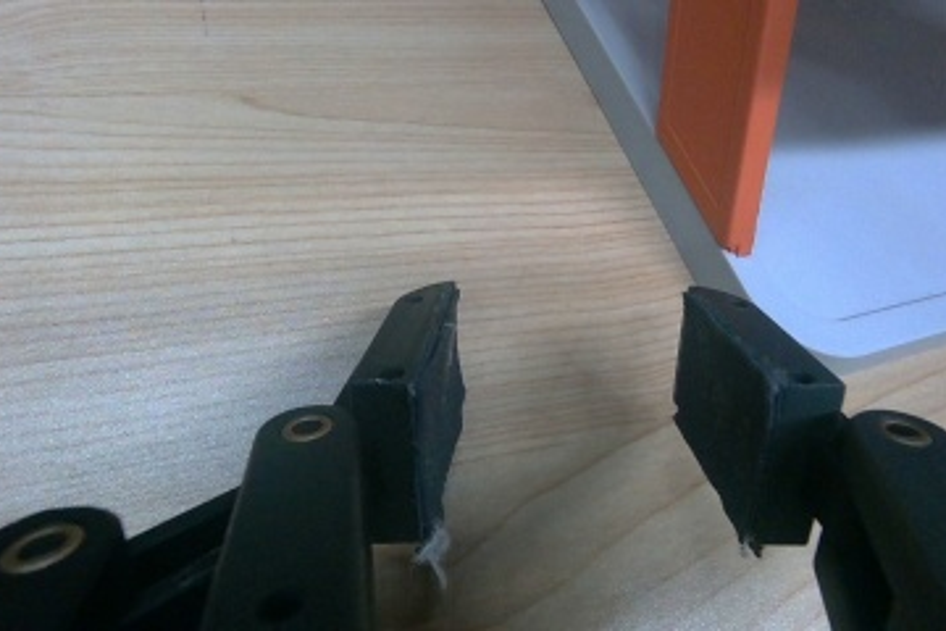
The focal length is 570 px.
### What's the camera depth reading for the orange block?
118 millimetres or so.

